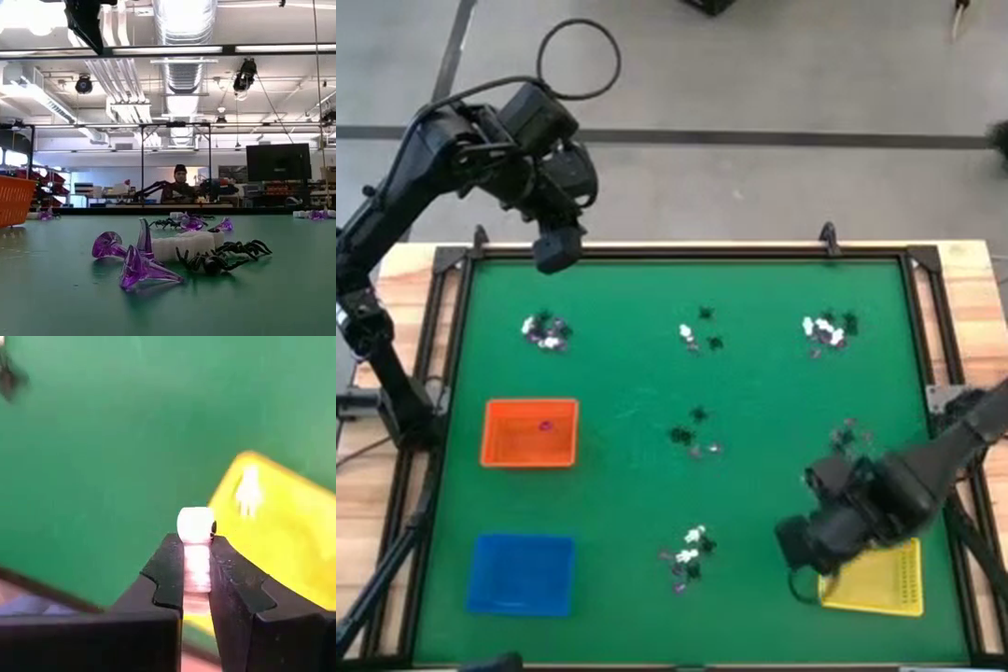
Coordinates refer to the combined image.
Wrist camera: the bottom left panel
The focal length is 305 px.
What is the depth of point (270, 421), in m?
0.203
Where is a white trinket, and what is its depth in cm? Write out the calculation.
Location: (195, 523)
Endpoints: (196, 507), (196, 592)
Size in pixels = 592 - 507 = 85 px
Actual size ≈ 3.0 cm
Distance from the camera = focal length × actual size / size in pixels = 305 × 3.0 / 85 = 10.8 cm
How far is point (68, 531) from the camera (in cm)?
26.0
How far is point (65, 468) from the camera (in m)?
0.239
